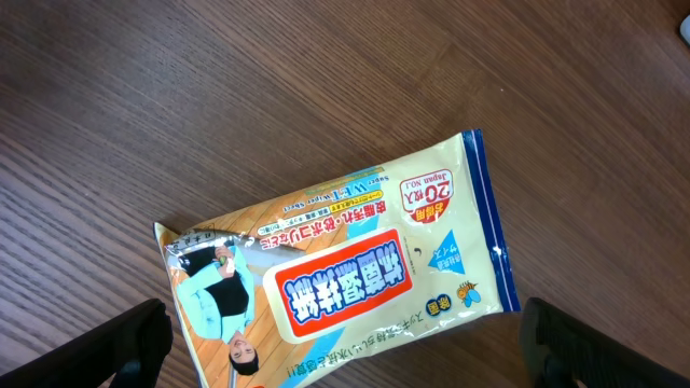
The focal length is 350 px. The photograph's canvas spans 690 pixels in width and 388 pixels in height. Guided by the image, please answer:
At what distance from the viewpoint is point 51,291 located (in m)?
0.211

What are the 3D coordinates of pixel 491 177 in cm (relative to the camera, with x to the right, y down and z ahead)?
(11.2, -1.3, 26.8)

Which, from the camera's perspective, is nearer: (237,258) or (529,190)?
(237,258)

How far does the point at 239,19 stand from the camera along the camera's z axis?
0.724 feet

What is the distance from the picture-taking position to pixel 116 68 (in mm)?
208

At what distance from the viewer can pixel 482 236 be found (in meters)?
0.246

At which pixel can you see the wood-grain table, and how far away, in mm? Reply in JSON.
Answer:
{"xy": [162, 108], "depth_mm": 216}

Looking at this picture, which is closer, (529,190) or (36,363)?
(36,363)

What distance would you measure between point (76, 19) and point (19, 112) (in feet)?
0.206

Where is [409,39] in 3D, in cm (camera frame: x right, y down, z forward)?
(4.5, -10.9, 24.6)

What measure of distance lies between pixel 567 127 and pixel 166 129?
11.72 inches

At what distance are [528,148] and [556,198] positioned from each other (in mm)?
50

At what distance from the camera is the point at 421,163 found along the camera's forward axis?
232mm

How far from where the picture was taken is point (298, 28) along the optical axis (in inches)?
9.01

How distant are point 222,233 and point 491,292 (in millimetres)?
187

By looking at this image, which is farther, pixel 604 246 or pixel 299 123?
pixel 604 246

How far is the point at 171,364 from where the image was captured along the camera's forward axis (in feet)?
0.754

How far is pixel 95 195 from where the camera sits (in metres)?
0.212
